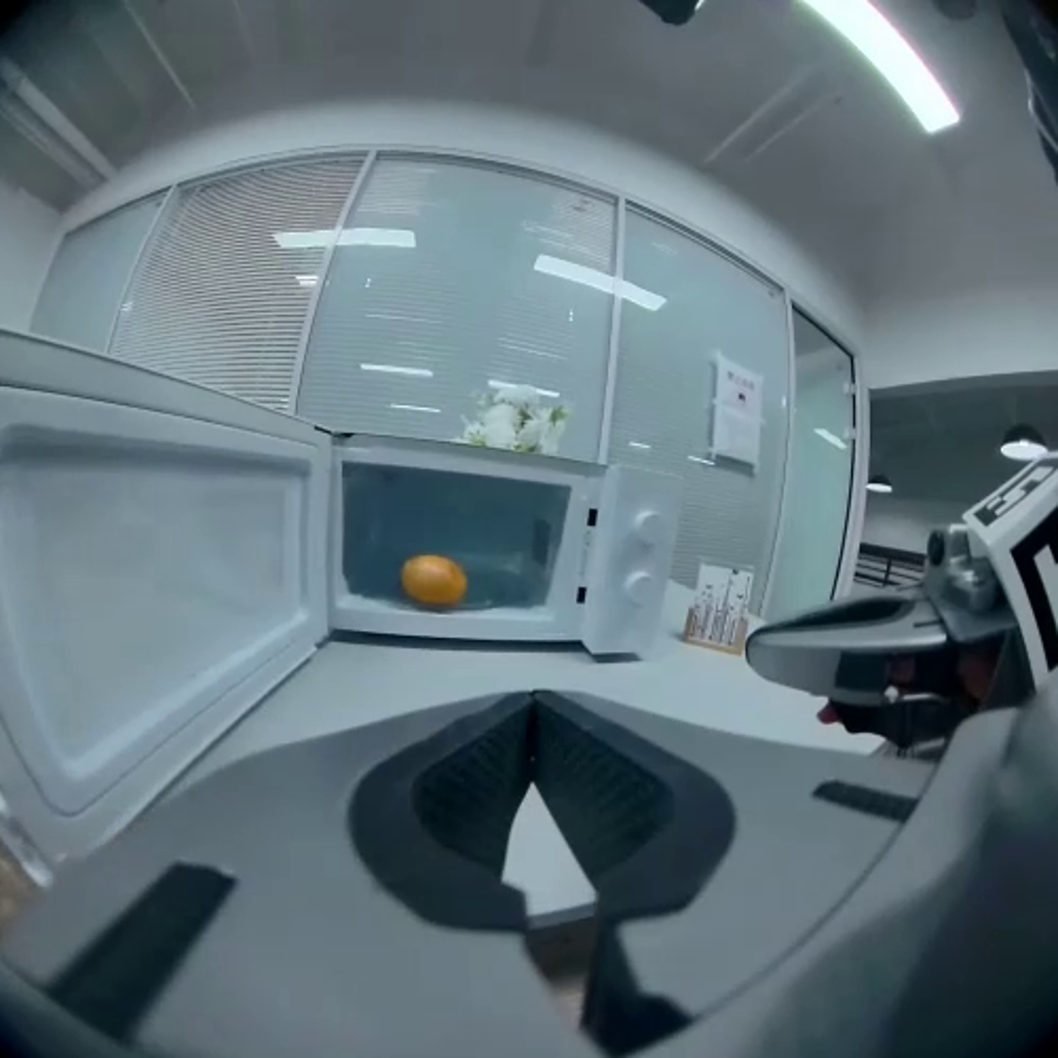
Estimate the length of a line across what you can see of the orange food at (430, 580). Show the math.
Physical span ≈ 8.0 cm
Opposite edges: (402, 580), (465, 580)
Apparent span = 465 − 402 = 63 px
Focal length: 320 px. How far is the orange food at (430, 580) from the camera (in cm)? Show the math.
Distance from the camera = focal length × physical span / apparent span = 320 × 8.0 / 63 = 40.6 cm
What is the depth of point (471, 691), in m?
0.305
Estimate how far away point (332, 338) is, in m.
0.861
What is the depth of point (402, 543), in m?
0.398
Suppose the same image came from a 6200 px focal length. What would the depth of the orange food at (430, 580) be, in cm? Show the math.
Distance from the camera = focal length × physical span / apparent span = 6200 × 8.0 / 63 = 787.3 cm
